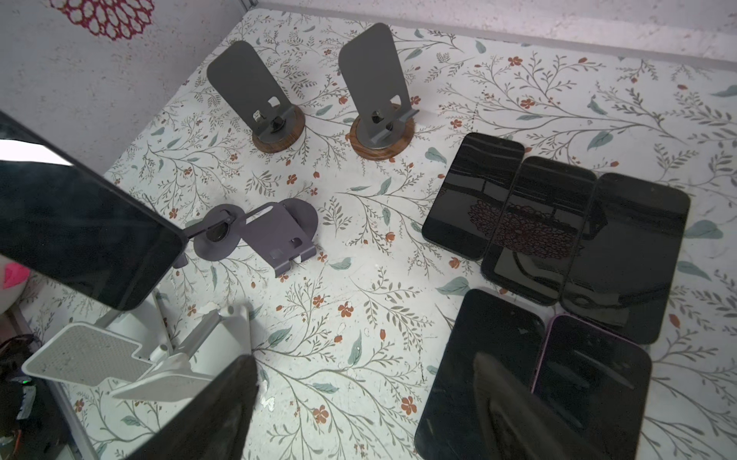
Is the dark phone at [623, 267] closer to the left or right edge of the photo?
Right
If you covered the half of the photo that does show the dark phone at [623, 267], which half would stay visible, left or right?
Left
